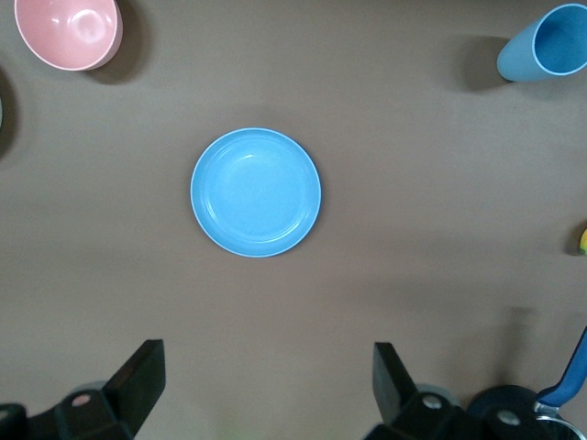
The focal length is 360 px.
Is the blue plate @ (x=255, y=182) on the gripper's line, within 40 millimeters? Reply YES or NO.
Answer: NO
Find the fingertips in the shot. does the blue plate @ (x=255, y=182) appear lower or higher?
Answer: higher
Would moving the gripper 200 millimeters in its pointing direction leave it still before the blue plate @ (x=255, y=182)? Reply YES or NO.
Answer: YES
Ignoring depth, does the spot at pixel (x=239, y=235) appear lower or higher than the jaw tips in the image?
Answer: higher
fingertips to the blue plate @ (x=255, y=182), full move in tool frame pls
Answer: 48 millimeters to the left, 74 millimeters up and 402 millimeters forward
